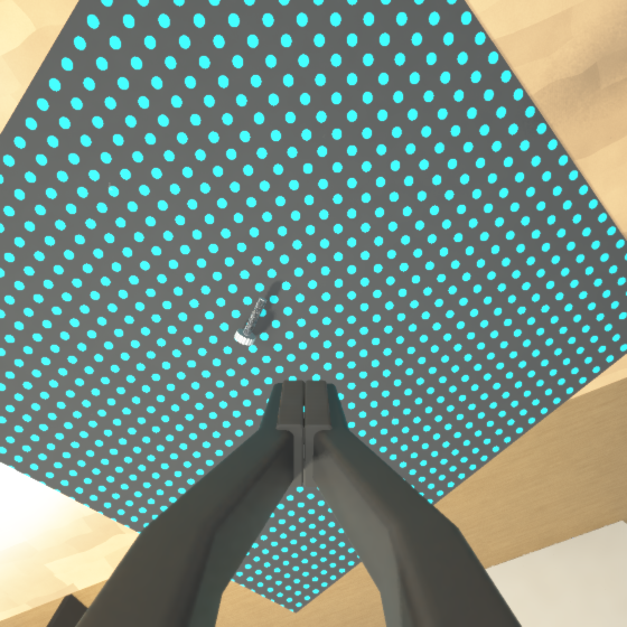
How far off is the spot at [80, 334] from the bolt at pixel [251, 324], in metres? Close to 0.124 m.
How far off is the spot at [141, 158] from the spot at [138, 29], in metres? Close to 0.064 m.
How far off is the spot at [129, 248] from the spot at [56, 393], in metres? Close to 0.130 m.
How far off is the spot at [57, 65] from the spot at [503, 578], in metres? Close to 2.452 m.
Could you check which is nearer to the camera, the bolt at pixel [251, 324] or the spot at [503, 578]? The bolt at pixel [251, 324] is nearer.
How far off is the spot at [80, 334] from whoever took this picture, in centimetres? It's about 21.2 cm away.
